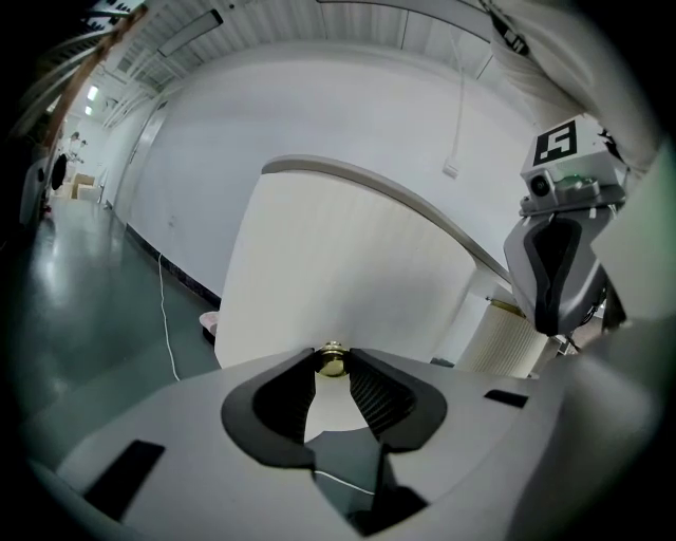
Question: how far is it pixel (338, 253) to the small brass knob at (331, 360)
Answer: 7.5 centimetres

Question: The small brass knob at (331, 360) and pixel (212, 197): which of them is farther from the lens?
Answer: Pixel (212, 197)

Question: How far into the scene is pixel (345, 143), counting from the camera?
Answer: 76.1 centimetres

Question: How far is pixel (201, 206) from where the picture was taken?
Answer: 88.1 centimetres

